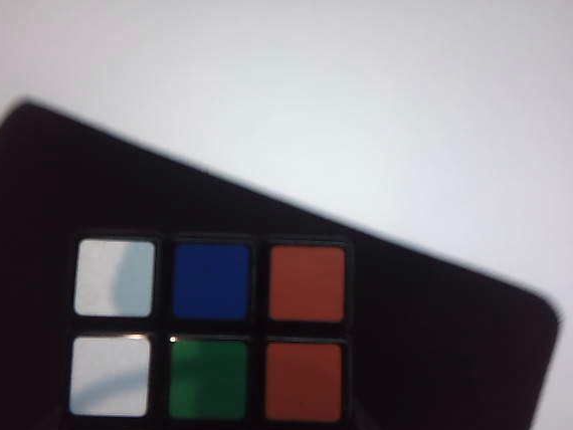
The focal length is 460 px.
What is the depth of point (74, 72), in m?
0.333
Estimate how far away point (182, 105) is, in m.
0.313
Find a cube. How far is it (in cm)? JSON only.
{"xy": [209, 352], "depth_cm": 9.4}
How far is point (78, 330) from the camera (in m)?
0.093
